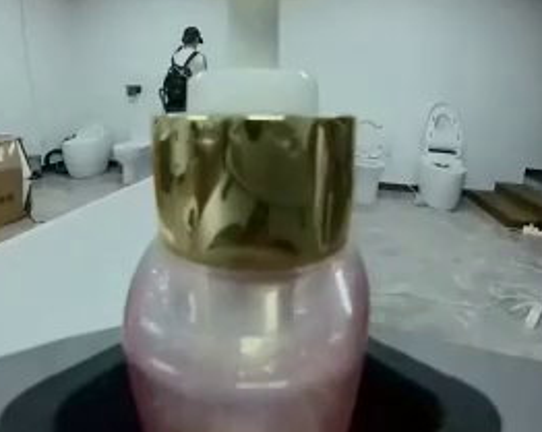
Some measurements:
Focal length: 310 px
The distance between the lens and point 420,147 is 3.12 m.
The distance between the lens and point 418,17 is 2.67 m.
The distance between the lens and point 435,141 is 2.92 m.
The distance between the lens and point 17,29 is 2.50 m.
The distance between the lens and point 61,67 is 3.22 m.
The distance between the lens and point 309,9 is 2.81 m.
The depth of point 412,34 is 2.74 m.
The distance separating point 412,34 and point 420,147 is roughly 1.19 m.
